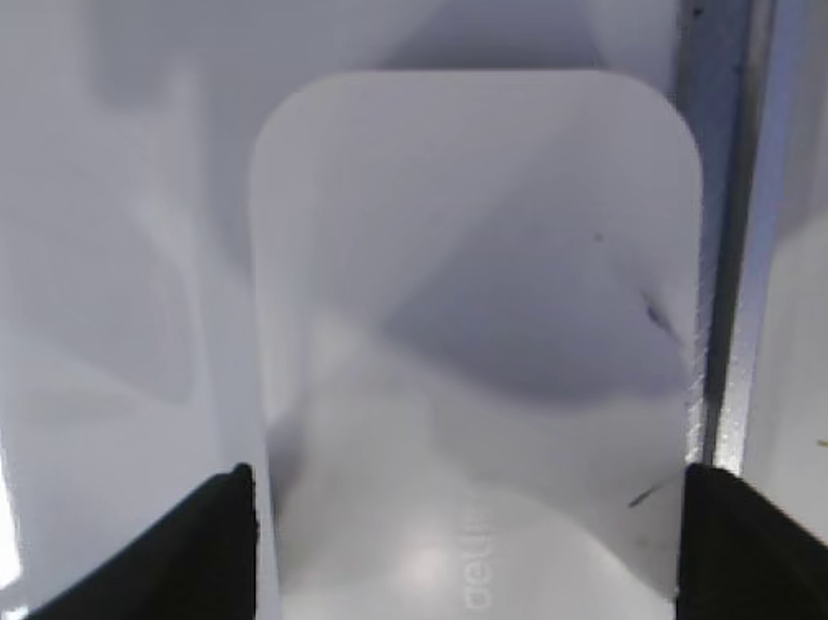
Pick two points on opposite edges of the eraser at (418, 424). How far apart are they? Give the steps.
Real size ≈ 6.0 cm
Endpoints: (268, 424), (688, 424)
Size in the image = 688 - 268 = 420 px
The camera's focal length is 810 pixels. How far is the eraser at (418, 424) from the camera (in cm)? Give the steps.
Depth = focal length * real size / size in the image = 810 * 6.0 / 420 = 11.6 cm
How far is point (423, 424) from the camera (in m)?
0.115
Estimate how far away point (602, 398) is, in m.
0.115
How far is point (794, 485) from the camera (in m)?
0.166
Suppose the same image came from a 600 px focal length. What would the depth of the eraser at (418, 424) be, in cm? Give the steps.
Depth = focal length * real size / size in the image = 600 * 6.0 / 420 = 8.6 cm
